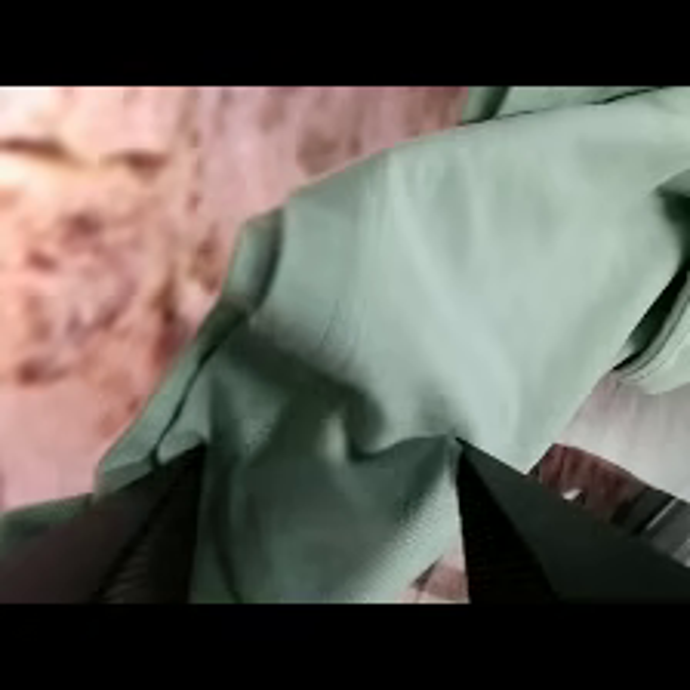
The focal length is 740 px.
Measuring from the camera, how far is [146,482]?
0.457 feet

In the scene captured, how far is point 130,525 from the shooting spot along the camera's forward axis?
11.9 cm

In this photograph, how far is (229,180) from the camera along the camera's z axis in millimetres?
145

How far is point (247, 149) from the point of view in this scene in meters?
0.14

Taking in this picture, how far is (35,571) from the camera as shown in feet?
0.33

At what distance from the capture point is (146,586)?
0.398 feet

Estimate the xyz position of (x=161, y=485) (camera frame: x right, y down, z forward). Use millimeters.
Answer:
(-29, 23, 133)

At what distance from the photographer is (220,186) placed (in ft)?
0.47

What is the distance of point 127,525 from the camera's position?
0.12 metres

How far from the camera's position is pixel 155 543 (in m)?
0.12

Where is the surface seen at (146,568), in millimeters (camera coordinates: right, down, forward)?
(-29, 34, 120)
